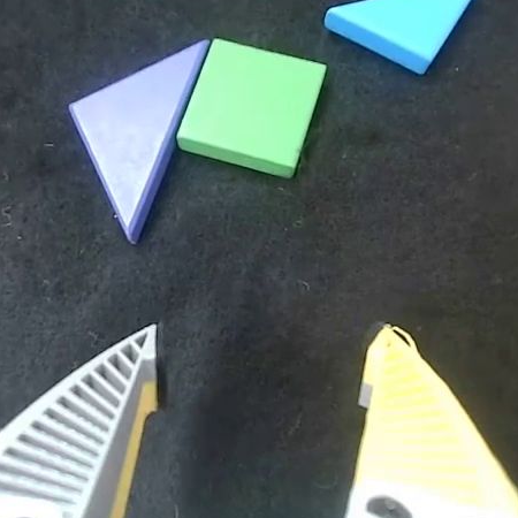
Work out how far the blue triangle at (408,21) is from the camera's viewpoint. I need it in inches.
approximately 6.3 in

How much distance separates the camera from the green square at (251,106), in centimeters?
approximately 15.8 cm

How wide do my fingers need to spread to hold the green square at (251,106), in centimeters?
approximately 3.7 cm

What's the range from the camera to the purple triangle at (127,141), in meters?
approximately 0.161 m

